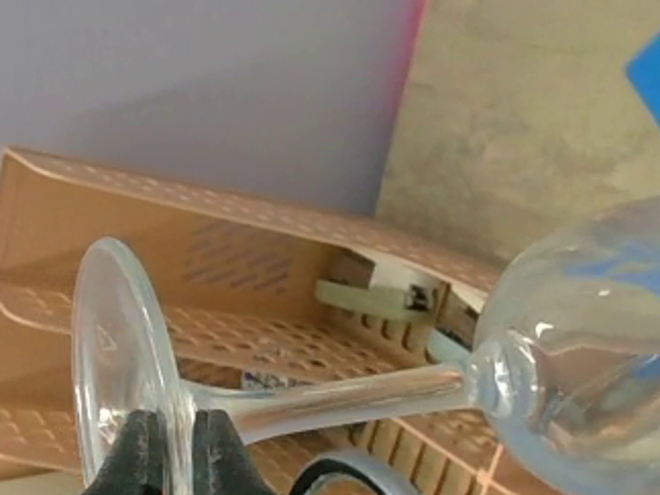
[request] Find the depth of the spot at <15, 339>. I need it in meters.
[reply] 0.527 m
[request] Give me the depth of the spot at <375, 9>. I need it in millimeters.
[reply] 677 mm
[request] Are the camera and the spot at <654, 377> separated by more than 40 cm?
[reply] nope
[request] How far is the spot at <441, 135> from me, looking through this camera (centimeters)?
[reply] 62.2 cm
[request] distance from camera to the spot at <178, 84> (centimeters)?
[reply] 60.2 cm
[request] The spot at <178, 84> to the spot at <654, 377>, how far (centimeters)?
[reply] 46.4 cm
